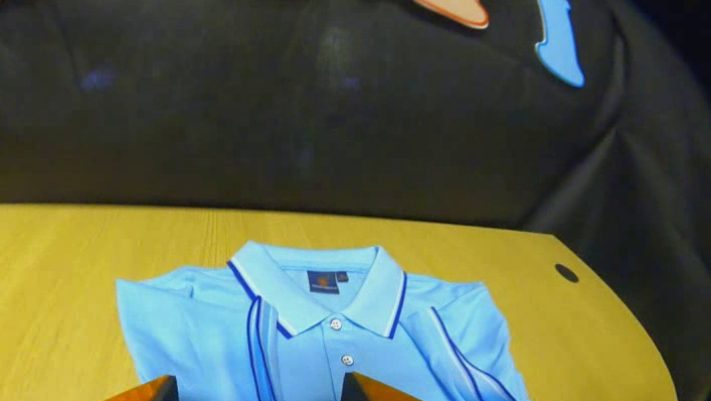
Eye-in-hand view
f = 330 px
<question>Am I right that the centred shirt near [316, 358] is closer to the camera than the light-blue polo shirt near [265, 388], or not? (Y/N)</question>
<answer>N</answer>
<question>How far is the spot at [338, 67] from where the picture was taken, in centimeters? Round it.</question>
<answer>Approx. 30 centimeters</answer>
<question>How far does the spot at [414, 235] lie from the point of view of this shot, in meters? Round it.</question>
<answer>Approx. 0.39 meters</answer>
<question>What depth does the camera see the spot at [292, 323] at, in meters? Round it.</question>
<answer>Approx. 0.20 meters</answer>
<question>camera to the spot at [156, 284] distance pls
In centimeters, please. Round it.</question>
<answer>Approx. 20 centimeters</answer>
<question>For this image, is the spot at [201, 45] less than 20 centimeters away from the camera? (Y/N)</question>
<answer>N</answer>
